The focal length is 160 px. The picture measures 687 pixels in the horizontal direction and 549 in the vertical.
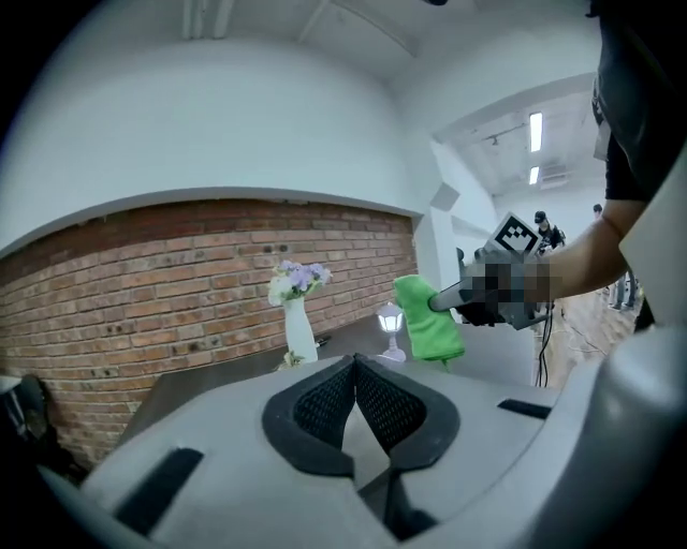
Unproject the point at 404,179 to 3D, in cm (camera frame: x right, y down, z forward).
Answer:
(41.2, -72.0, 108.2)

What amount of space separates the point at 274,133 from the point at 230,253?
22.67 inches

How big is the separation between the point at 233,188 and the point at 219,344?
0.623m

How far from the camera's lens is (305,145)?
25.39 inches

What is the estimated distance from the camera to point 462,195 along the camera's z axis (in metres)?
1.805

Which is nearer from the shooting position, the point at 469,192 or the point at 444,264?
the point at 444,264

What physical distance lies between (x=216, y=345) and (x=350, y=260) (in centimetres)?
78.0

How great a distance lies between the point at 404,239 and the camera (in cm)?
123.0

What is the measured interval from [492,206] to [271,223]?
5254mm

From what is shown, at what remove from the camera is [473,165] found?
258.2 cm

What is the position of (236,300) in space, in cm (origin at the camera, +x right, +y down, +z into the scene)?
(-46.6, 10.6, 59.2)

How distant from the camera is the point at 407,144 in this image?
1.153 m

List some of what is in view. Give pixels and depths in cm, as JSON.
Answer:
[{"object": "cloth", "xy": [428, 316], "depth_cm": 24.2}]

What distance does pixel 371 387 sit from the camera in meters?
0.083

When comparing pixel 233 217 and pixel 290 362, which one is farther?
pixel 233 217

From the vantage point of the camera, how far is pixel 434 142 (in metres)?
1.063

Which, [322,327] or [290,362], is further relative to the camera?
[322,327]

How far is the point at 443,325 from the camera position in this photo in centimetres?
22.7
